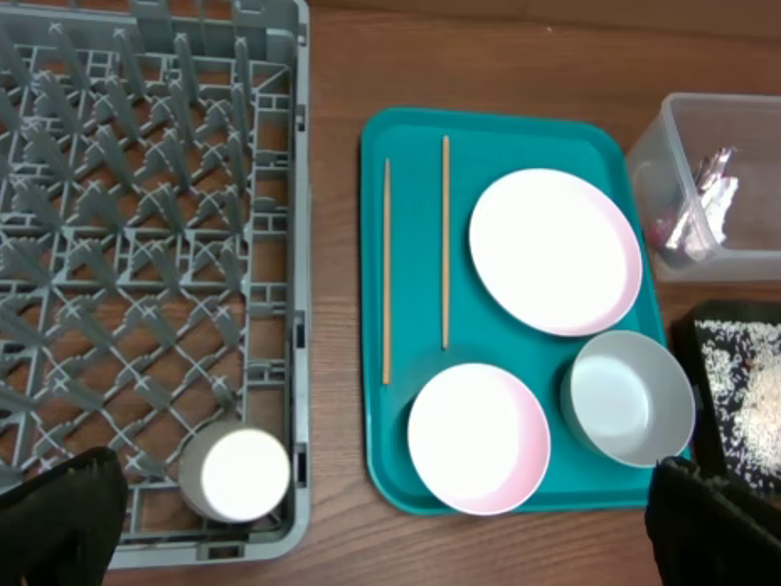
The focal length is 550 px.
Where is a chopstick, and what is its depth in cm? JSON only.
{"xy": [384, 251], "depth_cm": 53.6}
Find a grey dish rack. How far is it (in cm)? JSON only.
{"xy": [78, 108], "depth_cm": 53.5}
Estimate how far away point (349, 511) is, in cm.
45.2
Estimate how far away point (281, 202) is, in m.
0.530
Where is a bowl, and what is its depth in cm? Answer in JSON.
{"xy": [478, 423], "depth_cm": 47.0}
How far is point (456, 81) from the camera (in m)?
0.640
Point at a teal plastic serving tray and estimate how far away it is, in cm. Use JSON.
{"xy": [500, 145], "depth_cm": 61.4}
